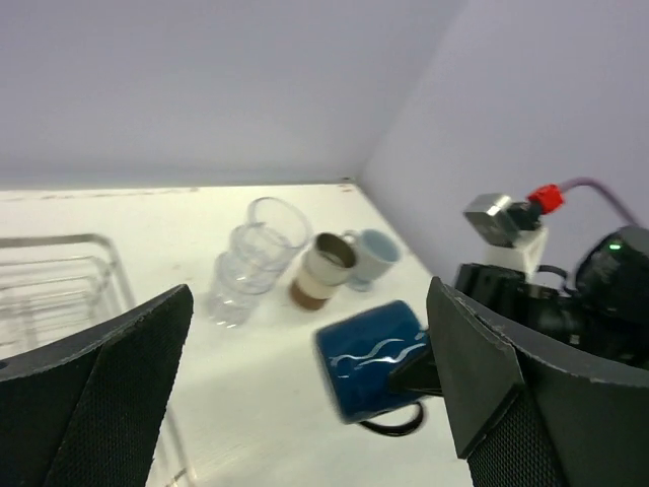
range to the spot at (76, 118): 22.5 inches
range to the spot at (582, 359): 3.1 inches
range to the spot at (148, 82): 23.2 inches
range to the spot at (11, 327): 17.3 inches
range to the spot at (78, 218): 22.8 inches
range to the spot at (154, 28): 21.1 inches
